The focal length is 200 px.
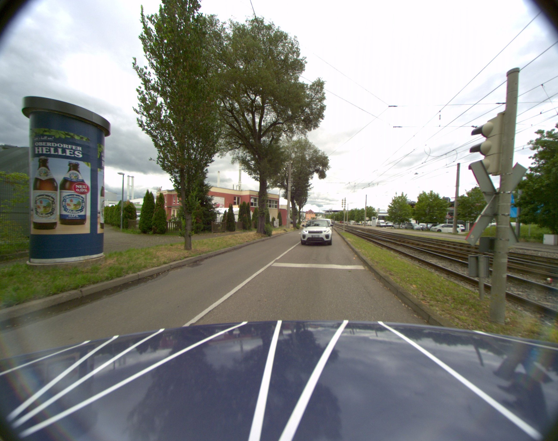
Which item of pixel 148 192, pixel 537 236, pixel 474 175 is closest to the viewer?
pixel 474 175

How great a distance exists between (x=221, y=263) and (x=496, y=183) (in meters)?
7.78

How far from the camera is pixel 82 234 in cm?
514

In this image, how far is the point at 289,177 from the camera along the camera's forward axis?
31.7 meters

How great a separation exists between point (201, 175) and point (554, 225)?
32088 millimetres

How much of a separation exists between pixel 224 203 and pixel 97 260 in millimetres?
31980

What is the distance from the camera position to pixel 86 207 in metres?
5.16

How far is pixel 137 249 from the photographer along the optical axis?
9692mm

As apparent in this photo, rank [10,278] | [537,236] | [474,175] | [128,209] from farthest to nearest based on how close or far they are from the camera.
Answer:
1. [537,236]
2. [128,209]
3. [10,278]
4. [474,175]

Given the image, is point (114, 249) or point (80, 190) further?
point (114, 249)

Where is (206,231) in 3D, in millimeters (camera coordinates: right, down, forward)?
(-6736, 814, 18049)

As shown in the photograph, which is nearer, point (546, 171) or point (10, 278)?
point (10, 278)

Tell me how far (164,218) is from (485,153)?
17.6 metres

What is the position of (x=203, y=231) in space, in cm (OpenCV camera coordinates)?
(-706, 79, 1814)

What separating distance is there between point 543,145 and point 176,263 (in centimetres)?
2754

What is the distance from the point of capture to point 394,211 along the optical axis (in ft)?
168

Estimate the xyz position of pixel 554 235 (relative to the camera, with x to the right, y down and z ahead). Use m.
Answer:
(25.49, 1.22, 18.19)

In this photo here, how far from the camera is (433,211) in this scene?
127 feet

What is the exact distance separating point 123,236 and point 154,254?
9.64 meters

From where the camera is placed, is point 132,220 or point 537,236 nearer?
point 132,220

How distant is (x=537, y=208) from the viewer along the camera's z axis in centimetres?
2005

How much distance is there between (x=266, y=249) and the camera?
38.3 feet

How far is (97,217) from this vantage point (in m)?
5.53
